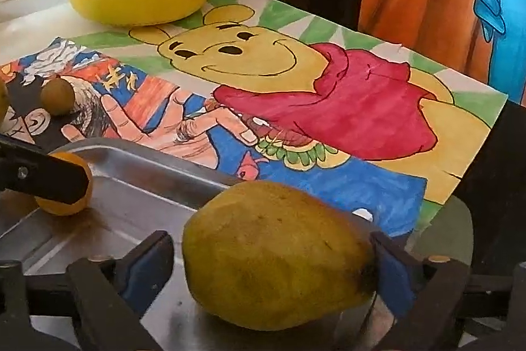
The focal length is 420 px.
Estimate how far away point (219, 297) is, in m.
0.120
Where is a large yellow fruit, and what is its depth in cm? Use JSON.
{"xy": [271, 257], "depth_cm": 11.5}
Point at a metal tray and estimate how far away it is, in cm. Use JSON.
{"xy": [145, 190], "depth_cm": 22.2}
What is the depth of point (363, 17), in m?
0.692
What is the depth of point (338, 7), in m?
0.709
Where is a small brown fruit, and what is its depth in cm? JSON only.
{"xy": [58, 96], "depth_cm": 27.4}
